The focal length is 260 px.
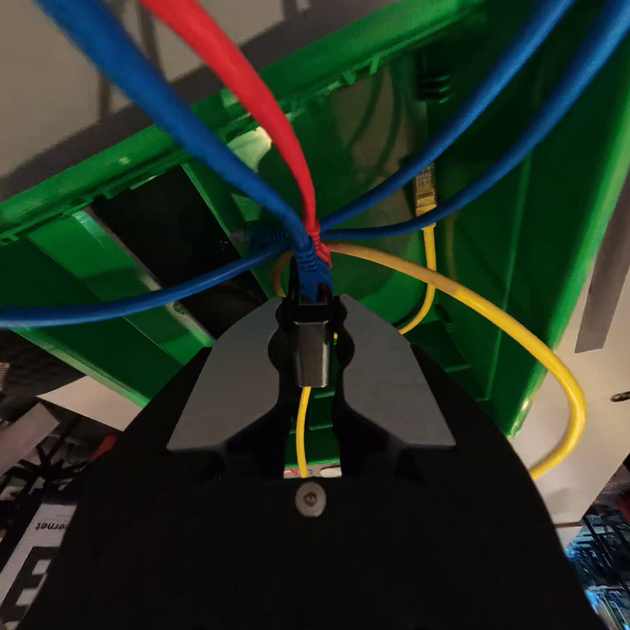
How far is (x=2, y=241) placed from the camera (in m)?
0.130

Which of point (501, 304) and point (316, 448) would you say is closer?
point (501, 304)

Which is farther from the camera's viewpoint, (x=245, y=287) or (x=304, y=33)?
(x=245, y=287)

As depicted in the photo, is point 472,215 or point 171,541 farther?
point 472,215

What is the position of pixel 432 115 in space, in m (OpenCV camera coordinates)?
(0.059, -0.101, 0.133)

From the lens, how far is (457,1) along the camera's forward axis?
57 millimetres

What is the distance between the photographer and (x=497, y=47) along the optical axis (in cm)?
8.1

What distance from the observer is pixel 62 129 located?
141 millimetres

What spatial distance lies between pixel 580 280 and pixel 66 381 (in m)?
0.399

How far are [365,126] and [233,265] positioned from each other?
0.104 m

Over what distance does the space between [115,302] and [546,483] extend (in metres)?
1.026

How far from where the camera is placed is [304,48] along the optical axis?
6.1 centimetres

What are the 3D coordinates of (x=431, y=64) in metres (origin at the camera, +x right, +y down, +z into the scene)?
(0.052, -0.112, 0.118)

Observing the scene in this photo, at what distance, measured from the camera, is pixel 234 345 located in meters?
0.096

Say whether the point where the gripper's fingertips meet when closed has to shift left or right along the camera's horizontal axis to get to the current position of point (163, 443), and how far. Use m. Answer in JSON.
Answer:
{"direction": "left", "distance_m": 0.035}

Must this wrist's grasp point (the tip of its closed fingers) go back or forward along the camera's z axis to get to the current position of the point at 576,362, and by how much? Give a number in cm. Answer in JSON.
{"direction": "forward", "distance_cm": 14.6}

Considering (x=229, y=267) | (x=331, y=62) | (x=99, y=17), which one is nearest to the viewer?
(x=99, y=17)

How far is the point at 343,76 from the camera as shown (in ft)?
0.251

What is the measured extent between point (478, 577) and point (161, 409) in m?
0.076

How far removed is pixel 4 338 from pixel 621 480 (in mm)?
4873

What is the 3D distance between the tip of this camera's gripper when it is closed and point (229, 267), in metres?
0.051

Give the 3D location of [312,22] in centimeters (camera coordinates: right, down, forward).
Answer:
(-0.1, -12.9, 11.6)

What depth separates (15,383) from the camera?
27.2 centimetres

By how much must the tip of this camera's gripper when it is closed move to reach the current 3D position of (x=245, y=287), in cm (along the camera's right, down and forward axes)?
(-4.8, -1.3, 4.4)

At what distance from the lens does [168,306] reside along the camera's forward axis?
0.228 m

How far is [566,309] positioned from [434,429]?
7.6 centimetres

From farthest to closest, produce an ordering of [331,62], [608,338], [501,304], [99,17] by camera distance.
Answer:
[608,338], [501,304], [331,62], [99,17]
